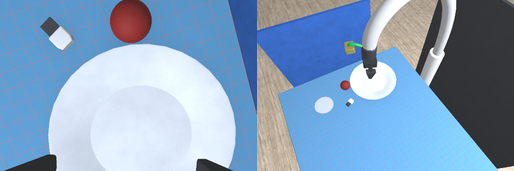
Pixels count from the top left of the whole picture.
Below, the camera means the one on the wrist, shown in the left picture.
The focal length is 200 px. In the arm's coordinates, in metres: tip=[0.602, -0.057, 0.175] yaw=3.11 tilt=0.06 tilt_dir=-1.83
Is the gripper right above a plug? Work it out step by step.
Plug: at (57, 34)
Where the gripper would land: (126, 119)
Error right in the image ≈ -0.087 m
Error up in the image ≈ 0.108 m
Image right, in the arm's axes = (cos(yaw), sin(yaw)) = (cos(3.11), sin(3.11)) = (-1.000, 0.032)
Image up, in the arm's axes = (-sin(yaw), cos(yaw)) = (-0.032, -1.000)
Move = error right · image right + error up · image up = -0.087 · (-1.000, 0.032) + 0.108 · (-0.032, -1.000) = (0.084, -0.111) m
Goal = tip + move = (0.602, -0.057) + (0.084, -0.111) = (0.686, -0.168) m
Distance to move = √(0.084² + (-0.111)²) = 0.139 m
Lined up (within 0.02 m)? 0.139 ≥ 0.02, so no
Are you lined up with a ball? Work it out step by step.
Ball: at (130, 20)
Where the gripper would land: (126, 119)
Error right in the image ≈ 0.002 m
Error up in the image ≈ 0.118 m
Image right, in the arm's axes = (cos(yaw), sin(yaw)) = (cos(3.11), sin(3.11)) = (-1.000, 0.032)
Image up, in the arm's axes = (-sin(yaw), cos(yaw)) = (-0.032, -1.000)
Move = error right · image right + error up · image up = 0.002 · (-1.000, 0.032) + 0.118 · (-0.032, -1.000) = (-0.006, -0.118) m
Goal = tip + move = (0.602, -0.057) + (-0.006, -0.118) = (0.596, -0.175) m
Distance to move = √((-0.006)² + (-0.118)²) = 0.118 m
Lined up (within 0.02 m)? 0.118 ≥ 0.02, so no
